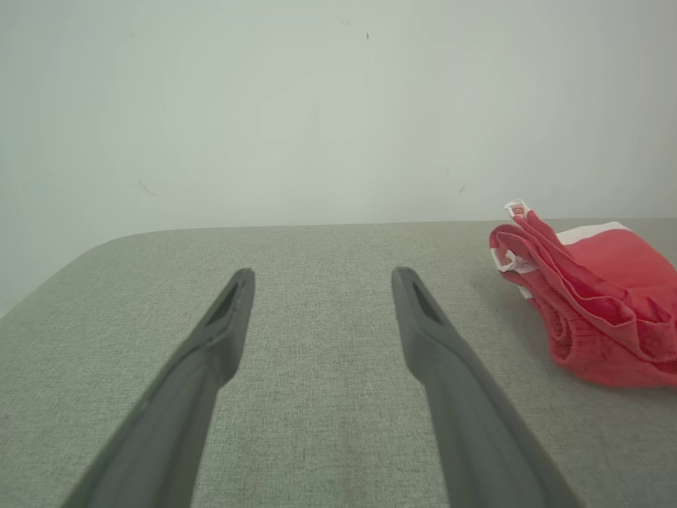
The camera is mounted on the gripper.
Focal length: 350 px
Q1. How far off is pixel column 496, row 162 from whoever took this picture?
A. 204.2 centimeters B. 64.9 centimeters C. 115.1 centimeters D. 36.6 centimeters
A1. B

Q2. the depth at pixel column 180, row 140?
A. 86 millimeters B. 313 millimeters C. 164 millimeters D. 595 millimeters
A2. D

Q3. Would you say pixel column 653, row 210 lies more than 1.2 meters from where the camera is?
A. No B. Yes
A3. A

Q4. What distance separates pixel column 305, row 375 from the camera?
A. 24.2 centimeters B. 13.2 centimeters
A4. A

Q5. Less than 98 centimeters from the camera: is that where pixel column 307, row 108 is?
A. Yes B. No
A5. A

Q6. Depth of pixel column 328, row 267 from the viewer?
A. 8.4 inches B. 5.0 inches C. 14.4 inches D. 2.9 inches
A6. C

